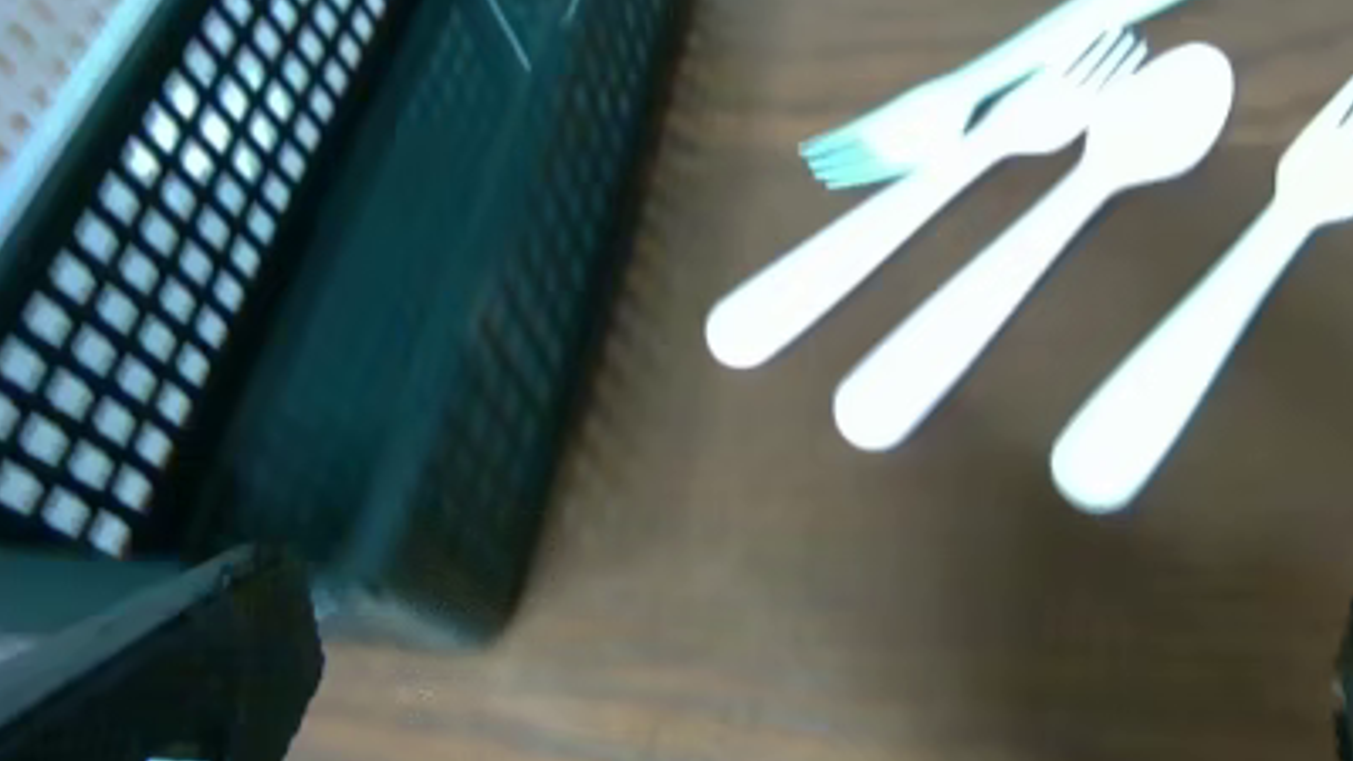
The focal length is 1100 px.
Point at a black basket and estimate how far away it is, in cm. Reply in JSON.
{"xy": [262, 353], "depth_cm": 33.3}
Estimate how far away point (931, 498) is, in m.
0.28
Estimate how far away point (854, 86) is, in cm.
36.2
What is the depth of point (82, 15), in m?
0.40
